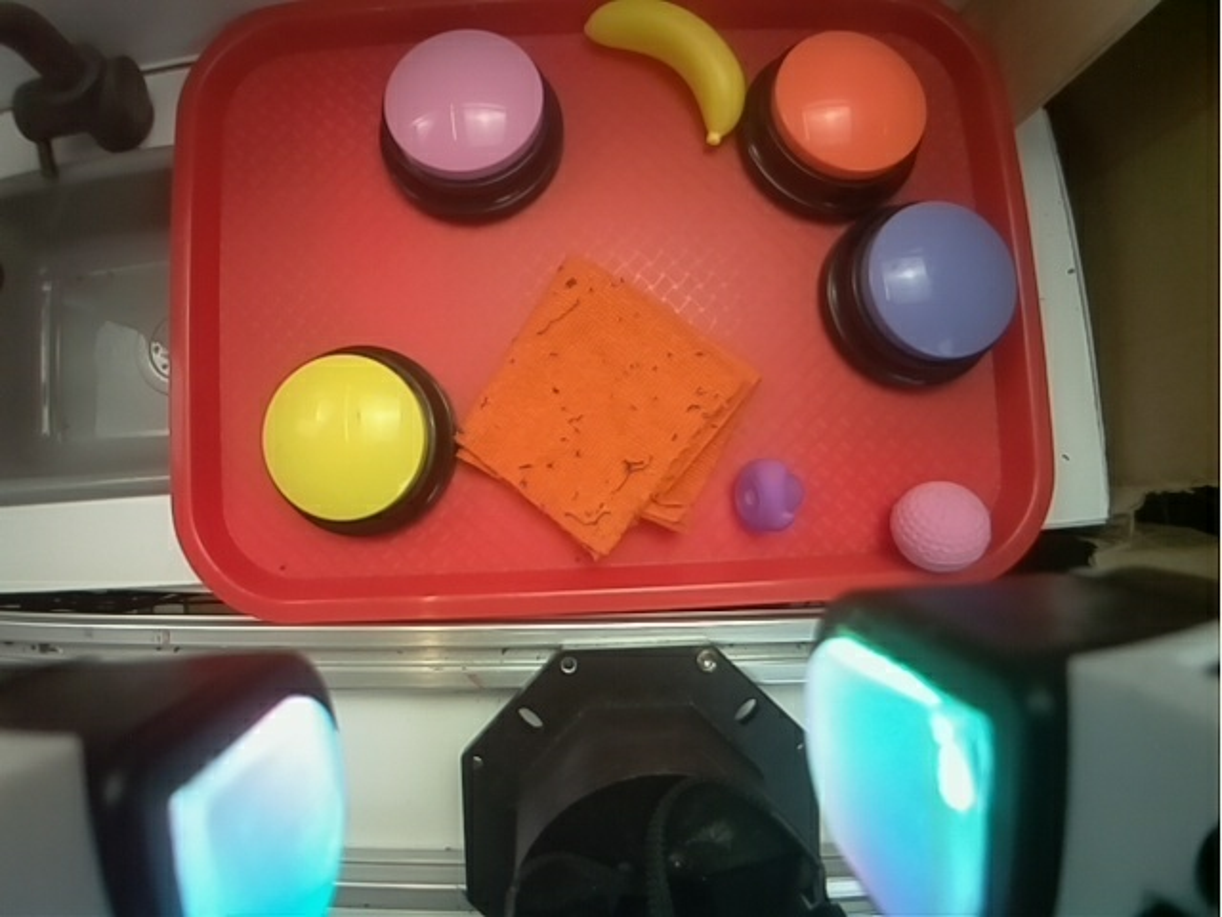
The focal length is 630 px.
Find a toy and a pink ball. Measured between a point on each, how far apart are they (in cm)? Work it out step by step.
Toy: at (770, 497), depth ≈ 26.9 cm
Pink ball: at (942, 526), depth ≈ 26.0 cm
Difference in the image plane ≈ 7.2 cm
Depth difference = 26.9 − 26.0 = 0.9 cm
Straight-line distance = √(difference in the image plane² + depth difference²) = √(7.2² + 0.9²) = 7.3 cm
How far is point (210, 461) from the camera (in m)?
0.285
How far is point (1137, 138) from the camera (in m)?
0.283
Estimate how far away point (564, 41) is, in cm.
30.2
